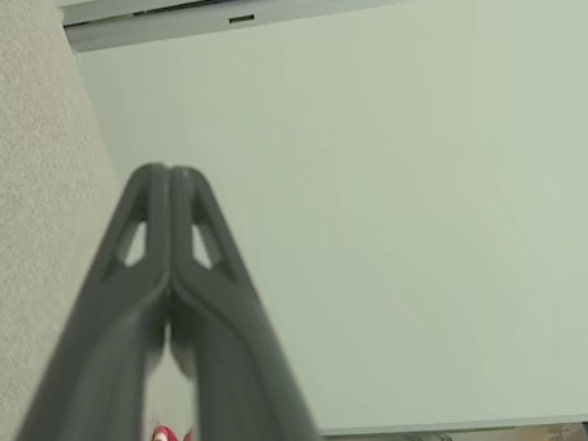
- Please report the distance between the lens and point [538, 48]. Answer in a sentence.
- Point [538, 48] lies at roughly 91.8 centimeters from the camera.
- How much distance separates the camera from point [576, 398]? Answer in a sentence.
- Looking through the camera, point [576, 398] is about 142.8 centimeters away.
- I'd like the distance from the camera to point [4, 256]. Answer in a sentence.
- Along the camera's viewing axis, point [4, 256] is 29.9 centimeters out.
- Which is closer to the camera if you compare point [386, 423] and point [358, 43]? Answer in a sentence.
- Comparing point [386, 423] and point [358, 43], the smaller distance from the camera belongs to point [358, 43].
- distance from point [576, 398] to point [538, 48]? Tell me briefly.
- Straight-line distance, point [576, 398] to point [538, 48]: 80.2 centimeters.
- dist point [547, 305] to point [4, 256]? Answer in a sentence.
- Point [4, 256] lies at a distance from point [547, 305] of about 111.8 centimeters.
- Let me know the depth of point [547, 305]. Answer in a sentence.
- In this image, the depth of point [547, 305] is roughly 124.9 centimeters.
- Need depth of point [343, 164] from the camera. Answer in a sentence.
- The range from the camera to point [343, 164] is 102.6 centimeters.
